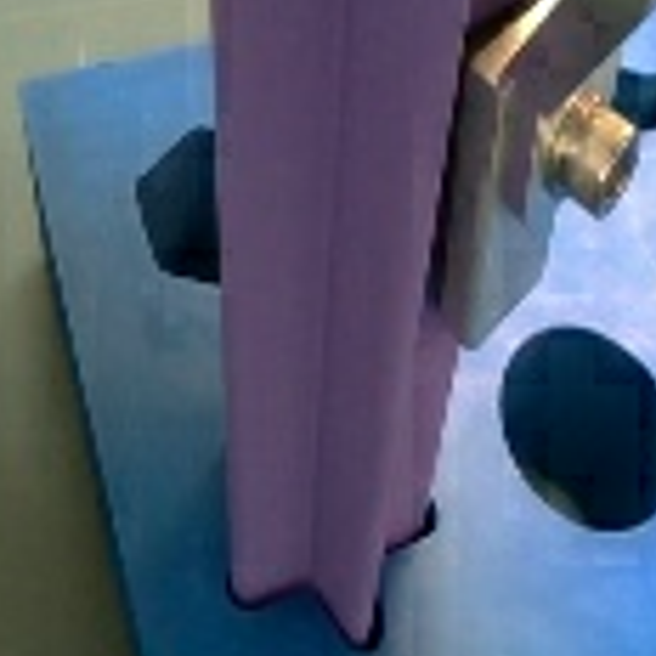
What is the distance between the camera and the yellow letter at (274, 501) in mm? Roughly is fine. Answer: There isn't a yellow letter in this view.
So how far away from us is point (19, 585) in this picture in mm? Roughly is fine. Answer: 223 mm.
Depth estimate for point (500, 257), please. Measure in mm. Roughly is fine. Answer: 121 mm.
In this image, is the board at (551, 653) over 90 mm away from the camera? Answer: Yes.
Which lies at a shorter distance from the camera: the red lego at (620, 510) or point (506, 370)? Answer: I can't see the red lego here.
